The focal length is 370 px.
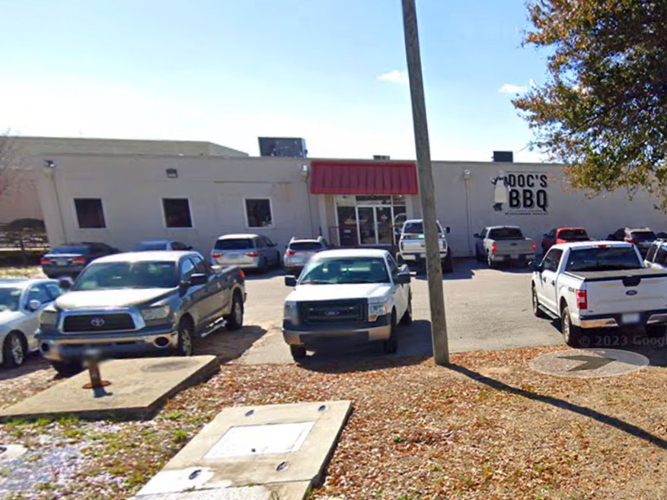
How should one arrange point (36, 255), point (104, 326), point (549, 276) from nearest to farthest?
point (104, 326), point (549, 276), point (36, 255)

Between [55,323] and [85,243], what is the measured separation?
13.7m

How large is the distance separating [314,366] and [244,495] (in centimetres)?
320

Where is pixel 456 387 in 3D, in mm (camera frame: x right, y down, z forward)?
(1477, 1637, 4303)

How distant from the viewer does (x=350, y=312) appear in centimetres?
573

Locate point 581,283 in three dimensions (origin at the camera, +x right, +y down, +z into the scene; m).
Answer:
(3.91, 0.53, 5.53)

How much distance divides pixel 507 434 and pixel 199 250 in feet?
61.0

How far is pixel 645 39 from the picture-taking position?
6559 millimetres

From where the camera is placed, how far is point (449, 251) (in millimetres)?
15643

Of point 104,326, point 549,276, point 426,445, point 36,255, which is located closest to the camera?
point 426,445

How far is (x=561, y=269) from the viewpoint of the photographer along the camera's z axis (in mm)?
6484

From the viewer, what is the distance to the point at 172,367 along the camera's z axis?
511 cm

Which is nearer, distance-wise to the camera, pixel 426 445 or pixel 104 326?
pixel 426 445

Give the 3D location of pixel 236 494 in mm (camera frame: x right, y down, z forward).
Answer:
(-634, 1636, 2556)

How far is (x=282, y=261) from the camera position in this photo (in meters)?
19.6

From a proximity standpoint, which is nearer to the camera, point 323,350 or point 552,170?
point 323,350

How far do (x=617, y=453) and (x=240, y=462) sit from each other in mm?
2926

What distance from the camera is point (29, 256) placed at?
14360 millimetres

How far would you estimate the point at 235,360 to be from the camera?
6317 mm

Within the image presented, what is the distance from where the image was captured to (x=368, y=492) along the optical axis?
255 centimetres

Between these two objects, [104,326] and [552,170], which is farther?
[552,170]

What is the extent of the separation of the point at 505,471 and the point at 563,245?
5.61 m

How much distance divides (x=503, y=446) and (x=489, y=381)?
1.62m
